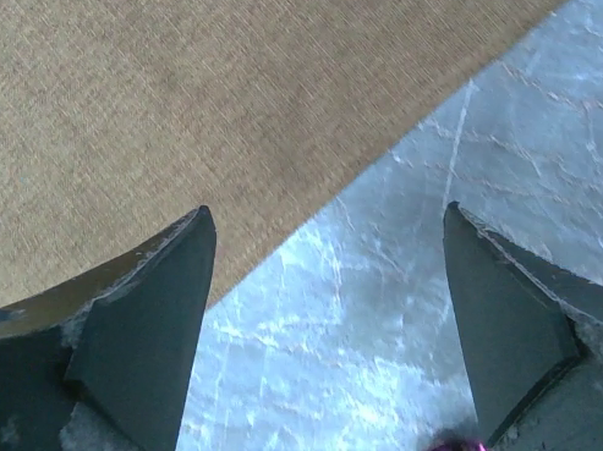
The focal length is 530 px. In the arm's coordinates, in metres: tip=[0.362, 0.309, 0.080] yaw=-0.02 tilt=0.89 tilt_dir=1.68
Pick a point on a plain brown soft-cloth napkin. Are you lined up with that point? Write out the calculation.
Plain brown soft-cloth napkin: at (132, 42)
Where the gripper would land if lowered vertically: (356, 198)
Gap right in the image ~ -0.097 m
Gap up in the image ~ 0.066 m
Image right, in the arm's axes = (cos(yaw), sin(yaw)) = (cos(-0.02), sin(-0.02)) = (1.000, -0.020)
Image up, in the arm's axes = (-sin(yaw), cos(yaw)) = (0.020, 1.000)
Move = gap right * image right + gap up * image up = -0.097 * (1.000, -0.020) + 0.066 * (0.020, 1.000) = (-0.096, 0.068) m
New position = tip + move = (0.362, 0.309) + (-0.096, 0.068) = (0.266, 0.377) m
Length of the move = sqrt((-0.096)**2 + 0.068**2) = 0.118 m
Lined up (within 0.02 m)? 0.118 >= 0.02, so no
